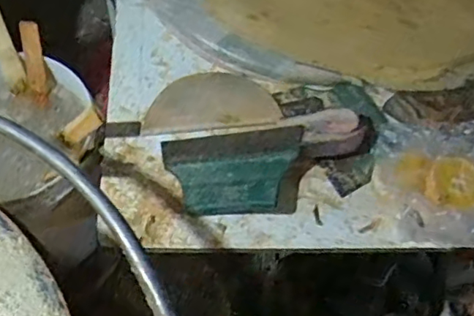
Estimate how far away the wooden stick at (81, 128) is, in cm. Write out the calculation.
Endpoints: (63, 141), (99, 113)
Physical size: about 7.0 cm
Apparent size = sqrt((99 - 63)^2 + (141 - 113)^2) = 46 px
Focal length: about 570 px
Distance from the camera = focal length * physical size / apparent size = 570 * 7.0 / 46 = 86.7 cm
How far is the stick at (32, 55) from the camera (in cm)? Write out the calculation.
Endpoints: (29, 21), (41, 100)
Physical size: about 13.0 cm
Apparent size = sqrt((41 - 29)^2 + (100 - 21)^2) = 80 px
Distance from the camera = focal length * physical size / apparent size = 570 * 13.0 / 80 = 92.6 cm
